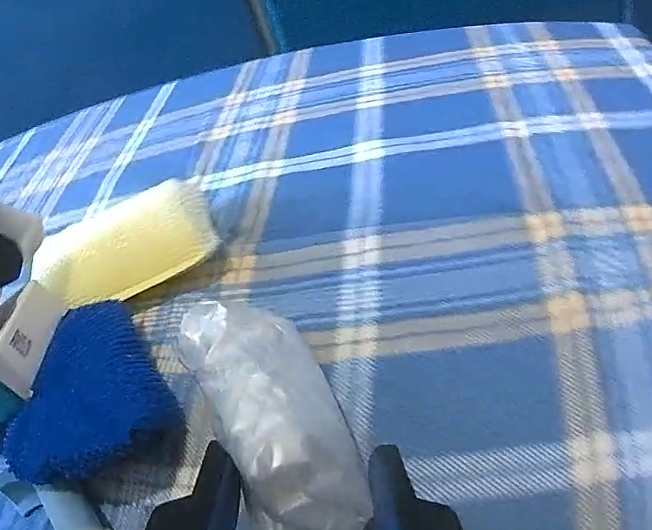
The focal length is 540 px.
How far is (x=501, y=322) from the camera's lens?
5.88 inches

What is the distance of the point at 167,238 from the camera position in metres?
0.192

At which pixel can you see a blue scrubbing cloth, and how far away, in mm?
(93, 399), 135 mm

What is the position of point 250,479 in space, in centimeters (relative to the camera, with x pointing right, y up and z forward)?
(-1.6, -4.4, 10.4)

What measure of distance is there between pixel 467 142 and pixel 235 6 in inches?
14.81

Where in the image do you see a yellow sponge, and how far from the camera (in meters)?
(128, 251), 0.192 meters

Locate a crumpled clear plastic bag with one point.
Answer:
(276, 426)

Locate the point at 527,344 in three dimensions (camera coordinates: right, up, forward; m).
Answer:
(0.057, -0.021, 0.142)

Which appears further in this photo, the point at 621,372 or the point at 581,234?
the point at 581,234

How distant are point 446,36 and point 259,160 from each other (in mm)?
144

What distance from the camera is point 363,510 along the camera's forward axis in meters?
0.110

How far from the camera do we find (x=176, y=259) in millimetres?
188

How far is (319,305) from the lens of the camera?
6.82 inches

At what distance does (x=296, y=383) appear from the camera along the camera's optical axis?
0.117 m

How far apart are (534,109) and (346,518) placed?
191mm

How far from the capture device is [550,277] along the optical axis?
156 millimetres

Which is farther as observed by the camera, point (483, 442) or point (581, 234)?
point (581, 234)

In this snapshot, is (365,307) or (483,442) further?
(365,307)

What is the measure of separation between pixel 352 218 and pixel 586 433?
113mm

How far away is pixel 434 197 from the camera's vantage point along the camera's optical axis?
19.5cm
